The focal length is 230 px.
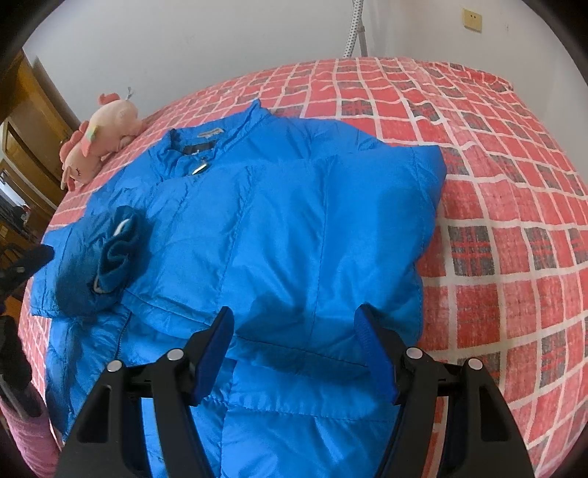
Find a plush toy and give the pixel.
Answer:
(99,143)

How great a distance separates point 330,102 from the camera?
26.1cm

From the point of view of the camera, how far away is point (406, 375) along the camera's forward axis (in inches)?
2.52

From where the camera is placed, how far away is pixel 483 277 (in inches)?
4.73

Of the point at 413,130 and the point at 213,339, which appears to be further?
the point at 413,130

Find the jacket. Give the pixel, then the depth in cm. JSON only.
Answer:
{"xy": [279, 235], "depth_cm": 14.9}

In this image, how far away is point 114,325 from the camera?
153mm

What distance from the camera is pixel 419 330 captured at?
0.344ft

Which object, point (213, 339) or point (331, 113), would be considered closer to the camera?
point (213, 339)

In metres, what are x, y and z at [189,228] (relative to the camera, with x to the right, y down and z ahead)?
(-0.085, -0.017, 0.169)

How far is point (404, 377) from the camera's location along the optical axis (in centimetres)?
6.3

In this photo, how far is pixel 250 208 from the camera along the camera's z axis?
16.4 centimetres

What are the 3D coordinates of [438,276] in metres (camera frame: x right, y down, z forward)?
(0.101, 0.019, 0.132)

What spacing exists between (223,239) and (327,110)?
0.22m

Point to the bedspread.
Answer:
(515, 206)

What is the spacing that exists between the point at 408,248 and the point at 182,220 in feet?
0.56

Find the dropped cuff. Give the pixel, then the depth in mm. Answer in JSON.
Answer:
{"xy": [114, 253], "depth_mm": 154}

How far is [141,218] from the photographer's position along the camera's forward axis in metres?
0.19

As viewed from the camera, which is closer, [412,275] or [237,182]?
[412,275]

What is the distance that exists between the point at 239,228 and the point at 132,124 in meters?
0.58

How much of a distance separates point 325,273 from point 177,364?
0.306ft
